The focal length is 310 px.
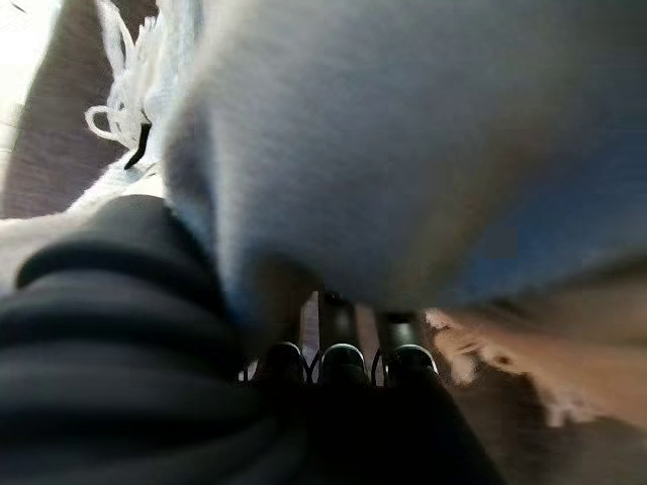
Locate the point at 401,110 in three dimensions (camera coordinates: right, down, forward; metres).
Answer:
(0.018, -0.019, 0.054)

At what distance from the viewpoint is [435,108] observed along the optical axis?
54 millimetres

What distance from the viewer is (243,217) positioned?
0.066 meters

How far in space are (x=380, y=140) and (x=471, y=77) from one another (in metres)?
0.016

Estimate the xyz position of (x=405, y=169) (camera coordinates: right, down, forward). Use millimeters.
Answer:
(20, -10, 58)

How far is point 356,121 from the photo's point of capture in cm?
5.5

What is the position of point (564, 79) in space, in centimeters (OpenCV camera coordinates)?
(4.2, -2.3, 5.1)

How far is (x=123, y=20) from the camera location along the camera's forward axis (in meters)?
0.574

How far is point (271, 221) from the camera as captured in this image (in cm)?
6.5

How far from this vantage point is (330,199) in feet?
0.203

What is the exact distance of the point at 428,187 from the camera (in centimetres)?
6.0

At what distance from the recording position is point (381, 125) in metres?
0.055

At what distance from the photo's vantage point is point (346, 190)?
0.061m
